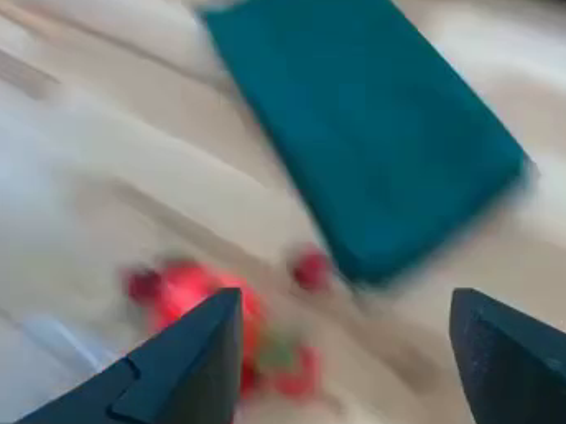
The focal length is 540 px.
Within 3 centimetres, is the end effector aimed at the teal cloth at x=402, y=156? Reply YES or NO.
NO
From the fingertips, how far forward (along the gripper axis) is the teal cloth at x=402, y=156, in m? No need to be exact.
0.21
